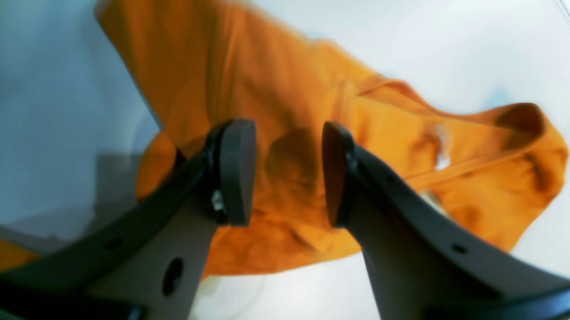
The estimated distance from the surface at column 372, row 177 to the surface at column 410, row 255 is 1.0in.
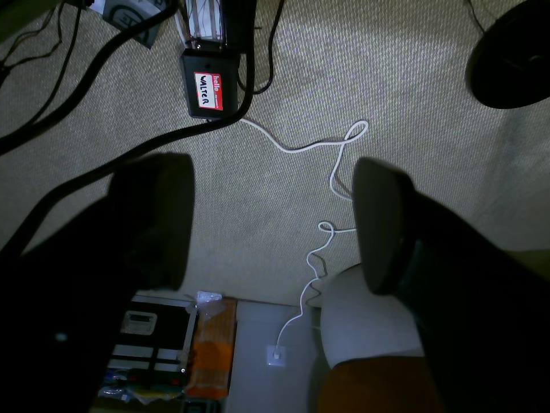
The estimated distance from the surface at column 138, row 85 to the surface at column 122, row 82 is 1.4in.
